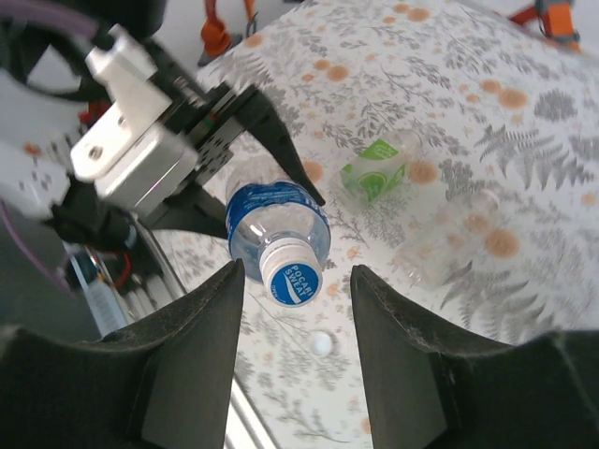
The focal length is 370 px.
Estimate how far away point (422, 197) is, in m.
0.53
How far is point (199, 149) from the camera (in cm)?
21.8
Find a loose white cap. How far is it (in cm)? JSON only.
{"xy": [322, 343], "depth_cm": 45.9}
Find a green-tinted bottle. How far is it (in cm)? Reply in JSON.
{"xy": [374, 173], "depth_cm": 49.4}
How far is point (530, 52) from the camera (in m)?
0.61
